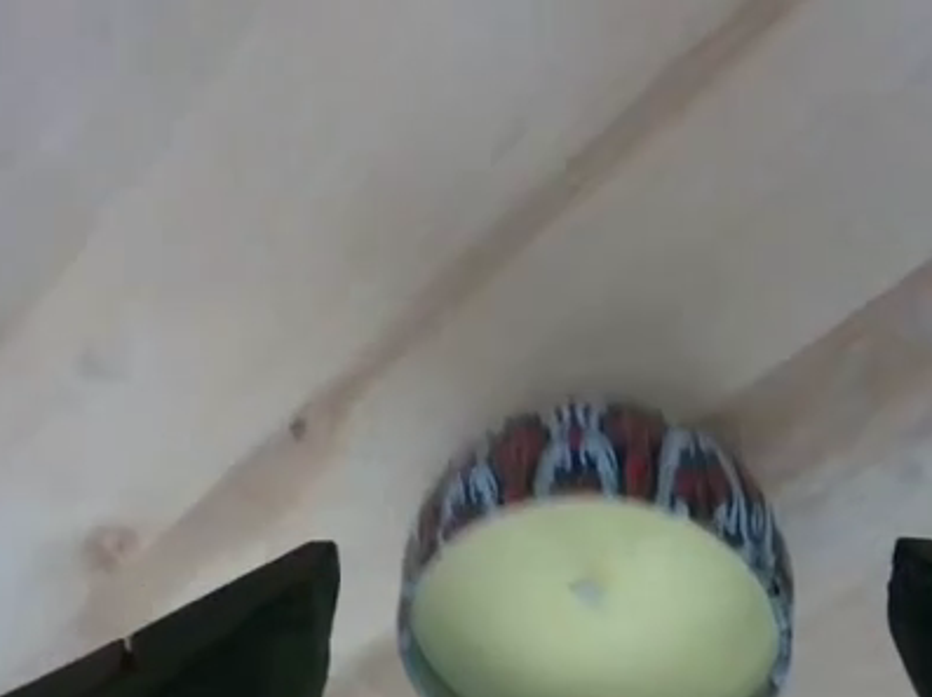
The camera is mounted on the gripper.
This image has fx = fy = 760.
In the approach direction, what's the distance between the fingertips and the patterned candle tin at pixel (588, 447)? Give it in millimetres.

11 mm

